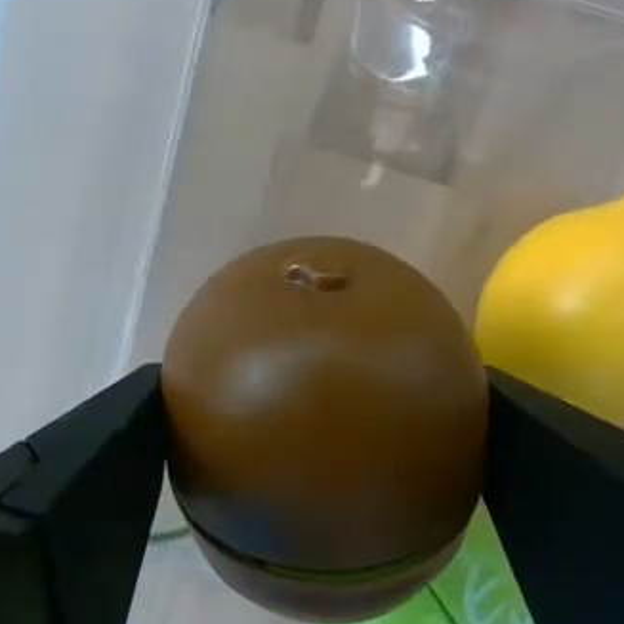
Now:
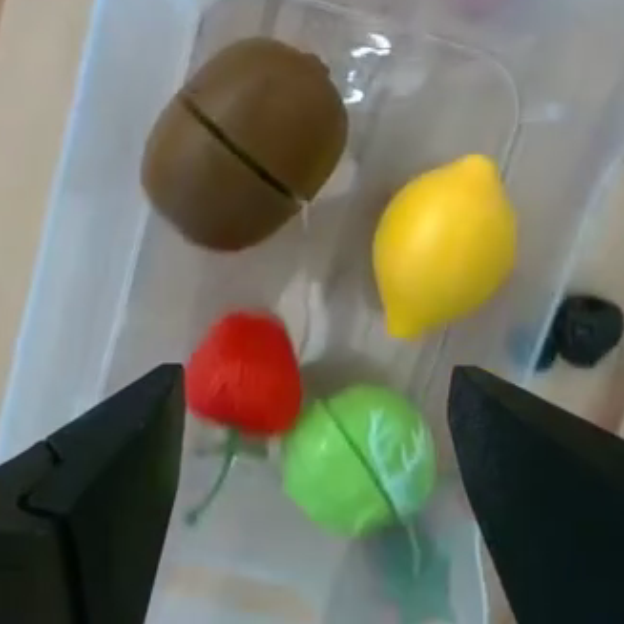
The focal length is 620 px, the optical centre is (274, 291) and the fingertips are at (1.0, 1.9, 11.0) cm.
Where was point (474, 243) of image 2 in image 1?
out of view
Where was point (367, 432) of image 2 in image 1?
[462, 593]
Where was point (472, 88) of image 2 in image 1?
[622, 69]
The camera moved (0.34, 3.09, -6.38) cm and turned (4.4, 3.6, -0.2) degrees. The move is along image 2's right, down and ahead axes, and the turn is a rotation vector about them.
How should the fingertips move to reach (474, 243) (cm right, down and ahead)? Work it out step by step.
In image 1: out of view, so can't triangulate
Depth by eye ~ 18.4 cm
Right of the camera = (x - centre x) * depth / focal length = (474 - 274) * 18.4 / 620 = 5.9 cm
Down from the camera = (y - centre y) * depth / focal length = (243 - 291) * 18.4 / 620 = -1.4 cm
From the fingertips = (right, down, depth) - fingertips = (5.9, -1.4, 18.4) - (1.0, 1.9, 11.0) = (4.9, -3.3, 7.4) cm
If I closed now, would that point be between the fingertips? no
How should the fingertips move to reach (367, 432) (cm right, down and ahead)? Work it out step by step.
In image 1: (462, 593)
Lens distortion: small
Without the rotation = (462, 593) rotated by (-4.4, -3.6, 0.2) degrees = (426, 649)
Disparity in y = 649 - 432 = 217 px
Pixels from centre = 649 - 291 = 358 px
Depth = (focal length * move down - pixels from centre * move ahead) / disparity = (620 * 3.09 - 358 * (-6.38)) / 217 = (1915.8 - (-2284.04)) / 217 = 4199.84 / 217 = 19.4 cm
Right of the camera = (x - centre x) * depth / focal length = (367 - 274) * 19.4 / 620 = 2.9 cm
Down from the camera = (y - centre y) * depth / focal length = (432 - 291) * 19.4 / 620 = 4.4 cm
From the fingertips = (right, down, depth) - fingertips = (2.9, 4.4, 19.4) - (1.0, 1.9, 11.0) = (1.9, 2.5, 8.4) cm
If I closed now, would that point be between the fingertips? no
